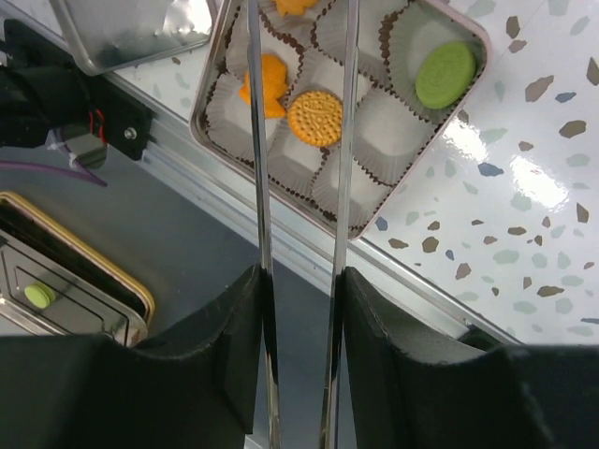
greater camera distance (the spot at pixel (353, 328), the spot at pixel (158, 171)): The spot at pixel (158, 171).
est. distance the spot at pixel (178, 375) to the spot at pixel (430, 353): 41 millimeters.
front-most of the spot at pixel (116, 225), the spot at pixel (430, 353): The spot at pixel (430, 353).
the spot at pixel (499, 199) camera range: 307 millimeters.
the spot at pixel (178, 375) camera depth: 49 millimeters.
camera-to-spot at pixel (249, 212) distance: 416 millimeters.
